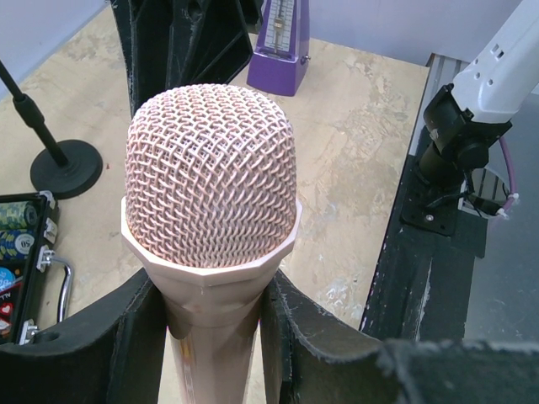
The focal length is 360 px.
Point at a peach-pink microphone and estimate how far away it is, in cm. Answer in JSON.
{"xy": [211, 208], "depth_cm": 8.1}
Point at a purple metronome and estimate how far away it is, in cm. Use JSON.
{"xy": [279, 61], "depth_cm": 60.6}
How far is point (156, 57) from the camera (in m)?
0.199
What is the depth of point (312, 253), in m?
0.489
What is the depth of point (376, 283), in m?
0.462
